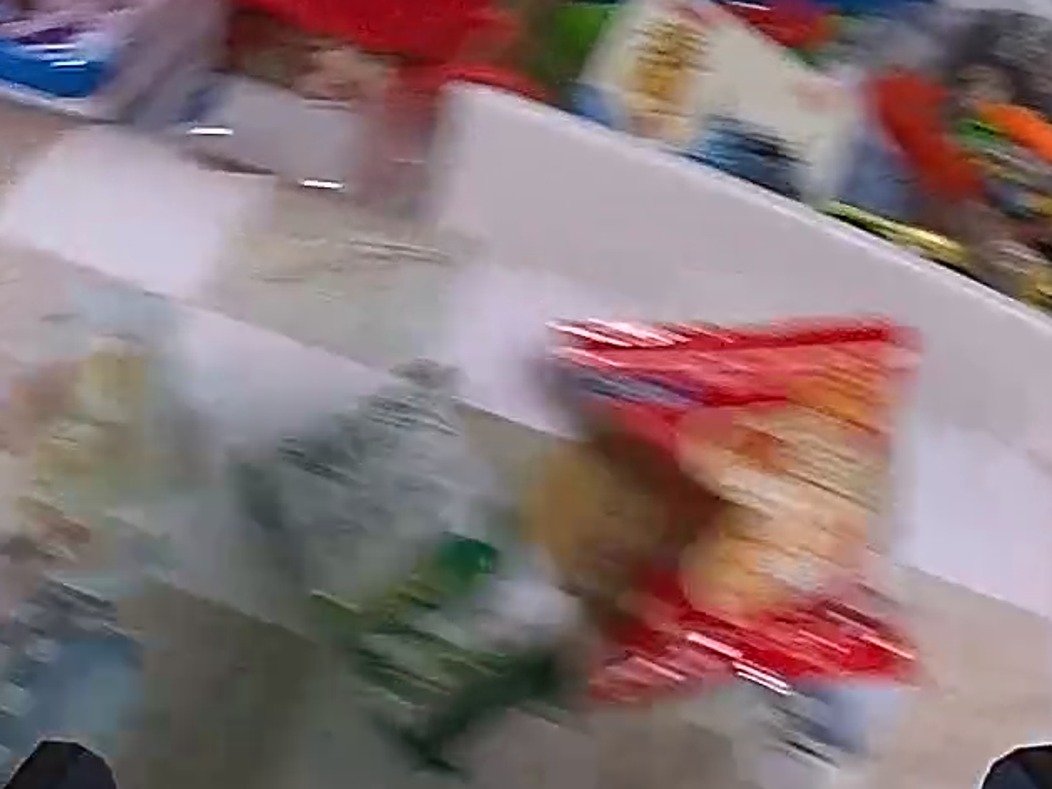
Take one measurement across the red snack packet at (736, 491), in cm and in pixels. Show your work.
Actual size ≈ 7.2 cm
Opposite edges: (734, 328), (739, 674)
Size in pixels = √((739 − 734)² + (674 − 328)²) = 346 px
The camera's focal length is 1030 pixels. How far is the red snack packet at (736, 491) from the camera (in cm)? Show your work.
Depth = focal length × actual size / size in pixels = 1030 × 7.2 / 346 = 21.4 cm
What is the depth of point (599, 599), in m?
0.227
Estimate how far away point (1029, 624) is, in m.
0.254
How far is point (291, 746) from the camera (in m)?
0.195
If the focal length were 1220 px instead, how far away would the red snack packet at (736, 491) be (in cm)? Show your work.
Depth = focal length × actual size / size in pixels = 1220 × 7.2 / 346 = 25.4 cm
